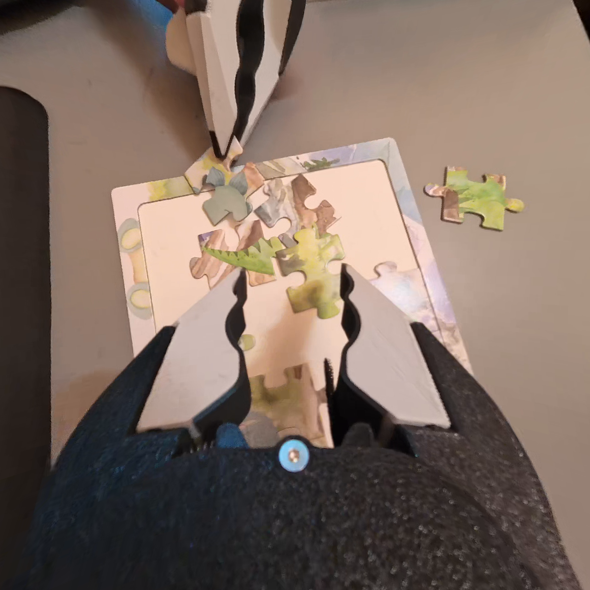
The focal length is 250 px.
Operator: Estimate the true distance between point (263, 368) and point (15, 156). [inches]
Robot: 8.5 inches
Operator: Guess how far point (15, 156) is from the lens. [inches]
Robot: 6.7 inches
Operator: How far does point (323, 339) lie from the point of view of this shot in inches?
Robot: 6.8 inches
